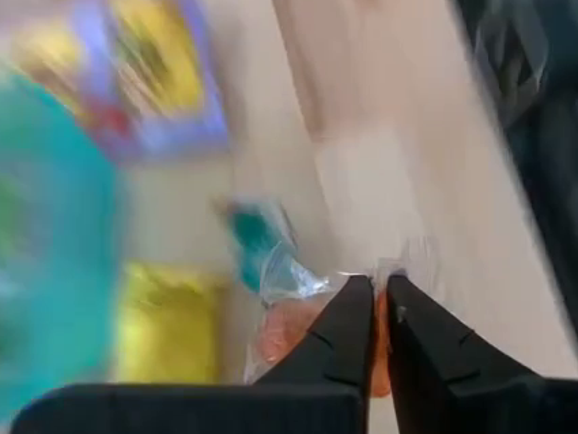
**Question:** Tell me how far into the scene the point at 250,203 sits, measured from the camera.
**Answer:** In camera coordinates, the point at 250,203 has a depth of 0.228 meters.

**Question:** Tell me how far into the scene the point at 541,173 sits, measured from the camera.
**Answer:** In camera coordinates, the point at 541,173 has a depth of 0.206 meters.

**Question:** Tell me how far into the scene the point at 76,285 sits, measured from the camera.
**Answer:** In camera coordinates, the point at 76,285 has a depth of 0.219 meters.

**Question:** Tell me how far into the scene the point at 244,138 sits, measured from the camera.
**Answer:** In camera coordinates, the point at 244,138 has a depth of 0.236 meters.

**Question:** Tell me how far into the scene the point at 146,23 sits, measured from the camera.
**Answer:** In camera coordinates, the point at 146,23 has a depth of 0.238 meters.

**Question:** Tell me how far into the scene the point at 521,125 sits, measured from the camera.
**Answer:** In camera coordinates, the point at 521,125 has a depth of 0.195 meters.

